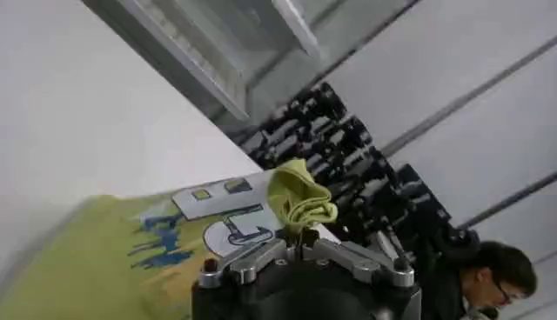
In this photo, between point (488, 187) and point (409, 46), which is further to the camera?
point (488, 187)

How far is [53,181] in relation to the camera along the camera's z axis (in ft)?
0.816

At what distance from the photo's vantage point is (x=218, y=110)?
140.8cm

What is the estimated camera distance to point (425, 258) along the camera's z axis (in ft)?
3.465

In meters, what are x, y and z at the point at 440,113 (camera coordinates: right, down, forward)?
(1.099, -0.342, 1.945)

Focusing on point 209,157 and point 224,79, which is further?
point 224,79

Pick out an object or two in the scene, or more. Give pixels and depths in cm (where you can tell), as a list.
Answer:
- pinched fabric (300, 199)
- white printed graphic (227, 228)
- person (487, 271): 101.5 cm

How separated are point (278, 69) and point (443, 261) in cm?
100.7

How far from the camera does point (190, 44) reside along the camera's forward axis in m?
1.061

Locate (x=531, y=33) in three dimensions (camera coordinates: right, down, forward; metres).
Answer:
(1.519, -0.786, 1.725)

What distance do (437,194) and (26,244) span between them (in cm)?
263.9

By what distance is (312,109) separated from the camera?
1309 mm

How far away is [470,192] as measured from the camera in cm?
242.2

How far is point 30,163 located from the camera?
240 millimetres

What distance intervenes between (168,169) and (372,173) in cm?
136.8

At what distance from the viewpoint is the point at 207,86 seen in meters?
1.007

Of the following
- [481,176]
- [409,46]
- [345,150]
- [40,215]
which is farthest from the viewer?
[481,176]

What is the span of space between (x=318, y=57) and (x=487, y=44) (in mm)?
1346
